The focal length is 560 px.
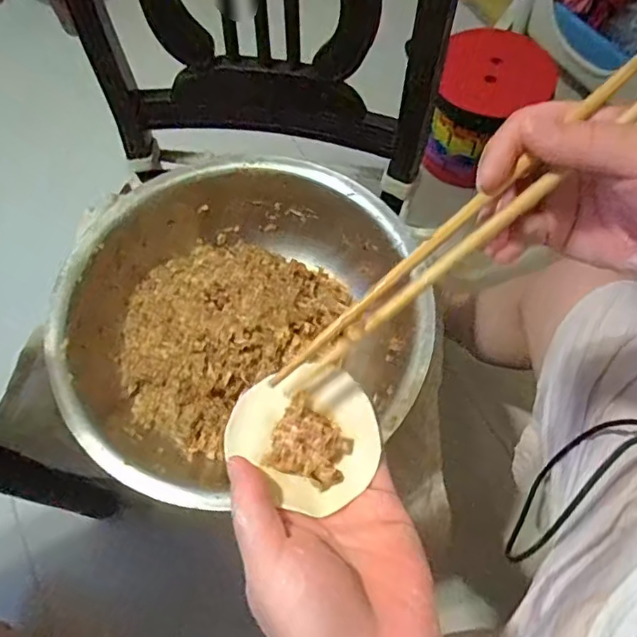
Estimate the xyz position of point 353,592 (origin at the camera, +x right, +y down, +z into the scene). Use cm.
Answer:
(1.5, 11.7, 23.8)

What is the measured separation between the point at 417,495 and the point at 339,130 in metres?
0.421

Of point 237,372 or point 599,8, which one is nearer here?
point 237,372

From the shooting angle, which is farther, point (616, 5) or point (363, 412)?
point (616, 5)

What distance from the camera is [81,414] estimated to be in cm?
46.3

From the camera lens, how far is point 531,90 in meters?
1.079

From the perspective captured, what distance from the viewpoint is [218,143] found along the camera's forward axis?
0.712 m

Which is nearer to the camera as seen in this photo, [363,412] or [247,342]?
[363,412]

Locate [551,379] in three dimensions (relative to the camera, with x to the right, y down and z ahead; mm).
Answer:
(242, 64, 582)

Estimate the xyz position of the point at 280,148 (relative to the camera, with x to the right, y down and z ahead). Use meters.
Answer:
(-0.047, -0.214, 0.702)

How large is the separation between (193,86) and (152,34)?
0.070m

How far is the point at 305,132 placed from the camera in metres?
0.677

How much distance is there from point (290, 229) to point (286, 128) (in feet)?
0.472

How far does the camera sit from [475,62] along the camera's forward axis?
106.7 centimetres

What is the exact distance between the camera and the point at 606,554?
1.208 ft

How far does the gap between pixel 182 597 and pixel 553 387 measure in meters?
0.576

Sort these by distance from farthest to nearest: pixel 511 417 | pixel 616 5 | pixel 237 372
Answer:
pixel 616 5 → pixel 511 417 → pixel 237 372

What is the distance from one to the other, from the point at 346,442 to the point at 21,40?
1761mm

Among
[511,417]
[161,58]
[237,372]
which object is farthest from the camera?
[511,417]

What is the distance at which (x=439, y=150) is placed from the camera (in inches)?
46.63

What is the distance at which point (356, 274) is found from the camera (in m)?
0.599

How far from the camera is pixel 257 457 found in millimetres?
296

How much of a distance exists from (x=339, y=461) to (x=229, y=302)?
0.297 meters
